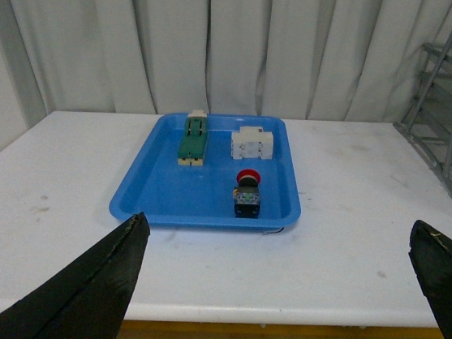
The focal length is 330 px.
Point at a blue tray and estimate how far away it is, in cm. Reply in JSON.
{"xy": [177, 196], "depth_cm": 50.8}
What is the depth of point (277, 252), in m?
0.42
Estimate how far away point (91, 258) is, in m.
0.08
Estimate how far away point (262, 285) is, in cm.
37.7
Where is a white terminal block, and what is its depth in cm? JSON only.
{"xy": [253, 142], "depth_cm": 58.5}
